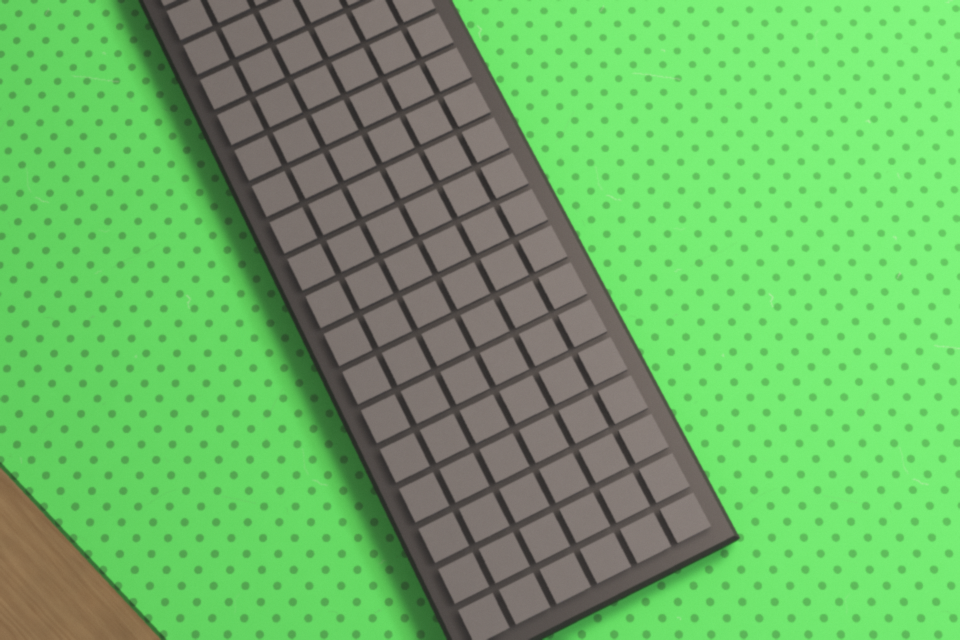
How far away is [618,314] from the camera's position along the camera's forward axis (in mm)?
751

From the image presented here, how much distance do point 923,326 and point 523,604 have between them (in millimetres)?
218

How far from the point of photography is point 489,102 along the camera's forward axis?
776 mm

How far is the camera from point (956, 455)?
2.448 feet

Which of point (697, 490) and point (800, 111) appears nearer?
point (697, 490)

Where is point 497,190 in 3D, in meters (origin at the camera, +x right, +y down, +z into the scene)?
(0.008, -0.058, 0.762)

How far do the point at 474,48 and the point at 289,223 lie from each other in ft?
0.39

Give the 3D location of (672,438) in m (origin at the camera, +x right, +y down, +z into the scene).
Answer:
(0.083, 0.051, 0.736)

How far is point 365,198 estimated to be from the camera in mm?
762

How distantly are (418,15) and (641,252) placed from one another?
14.9 cm

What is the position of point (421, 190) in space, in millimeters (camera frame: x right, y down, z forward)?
(-26, -58, 765)

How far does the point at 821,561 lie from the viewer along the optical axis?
2.412ft

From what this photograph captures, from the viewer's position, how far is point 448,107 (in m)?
0.77

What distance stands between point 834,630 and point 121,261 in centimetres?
35.3

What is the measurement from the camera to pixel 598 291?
75.3cm

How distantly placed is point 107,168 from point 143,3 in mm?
79

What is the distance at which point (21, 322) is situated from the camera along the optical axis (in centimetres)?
76.8

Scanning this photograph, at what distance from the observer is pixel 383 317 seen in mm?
748

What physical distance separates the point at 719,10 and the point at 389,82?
0.16 metres
